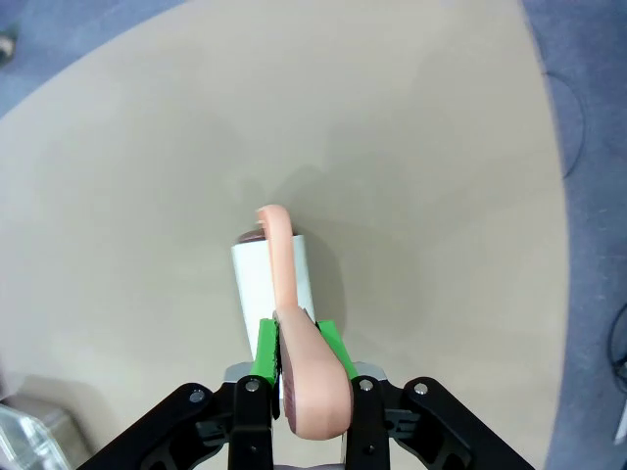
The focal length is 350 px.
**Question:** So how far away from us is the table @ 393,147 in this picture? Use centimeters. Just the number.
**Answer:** 22.3

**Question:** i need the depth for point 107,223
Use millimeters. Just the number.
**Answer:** 274

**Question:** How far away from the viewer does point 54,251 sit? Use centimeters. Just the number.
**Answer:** 29.4

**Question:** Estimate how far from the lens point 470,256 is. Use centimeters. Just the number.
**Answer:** 22.6

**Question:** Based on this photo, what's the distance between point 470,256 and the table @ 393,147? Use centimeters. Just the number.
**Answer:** 9.0

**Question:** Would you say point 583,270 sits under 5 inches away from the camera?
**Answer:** No

